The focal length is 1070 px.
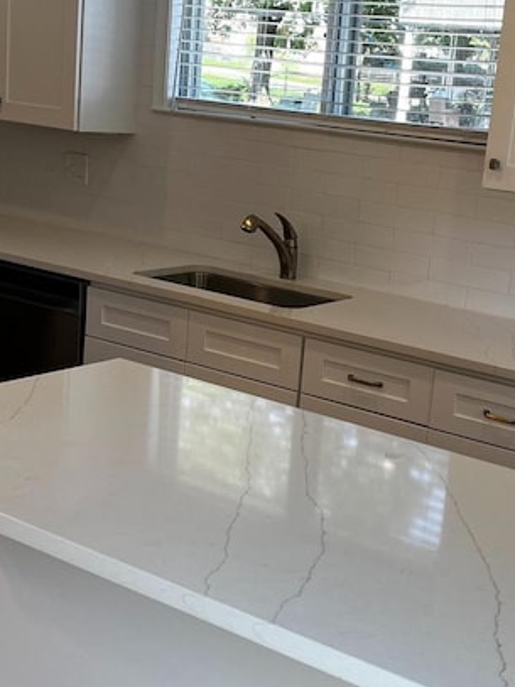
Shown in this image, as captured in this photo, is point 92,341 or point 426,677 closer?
point 426,677

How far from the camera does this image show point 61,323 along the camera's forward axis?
377 centimetres

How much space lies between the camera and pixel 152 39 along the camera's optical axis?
4174mm

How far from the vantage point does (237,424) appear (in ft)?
6.34

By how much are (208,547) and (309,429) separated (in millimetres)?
573

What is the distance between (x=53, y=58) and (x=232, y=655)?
306 centimetres

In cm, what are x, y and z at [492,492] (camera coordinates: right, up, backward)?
(38, -24, -170)

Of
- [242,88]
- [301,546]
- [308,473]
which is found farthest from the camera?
[242,88]

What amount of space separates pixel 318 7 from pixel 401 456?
92.9 inches

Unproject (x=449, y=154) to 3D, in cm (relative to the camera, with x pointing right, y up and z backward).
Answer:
(63, 62, -346)

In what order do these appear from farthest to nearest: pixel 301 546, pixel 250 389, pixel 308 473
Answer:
pixel 250 389, pixel 308 473, pixel 301 546

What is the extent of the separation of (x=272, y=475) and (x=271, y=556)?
0.32m

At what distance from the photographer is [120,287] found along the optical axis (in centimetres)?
358

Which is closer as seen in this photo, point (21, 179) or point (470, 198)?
point (470, 198)

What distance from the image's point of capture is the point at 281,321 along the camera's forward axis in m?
3.16

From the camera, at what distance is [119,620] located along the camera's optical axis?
161cm

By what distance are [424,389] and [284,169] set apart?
124cm

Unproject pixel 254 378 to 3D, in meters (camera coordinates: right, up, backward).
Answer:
(-0.01, -0.11, -3.28)

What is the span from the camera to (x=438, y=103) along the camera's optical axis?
3.51m

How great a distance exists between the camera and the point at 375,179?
11.9ft

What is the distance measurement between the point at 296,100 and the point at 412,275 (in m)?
0.79

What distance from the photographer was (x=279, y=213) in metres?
3.87

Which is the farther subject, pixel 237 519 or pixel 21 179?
pixel 21 179
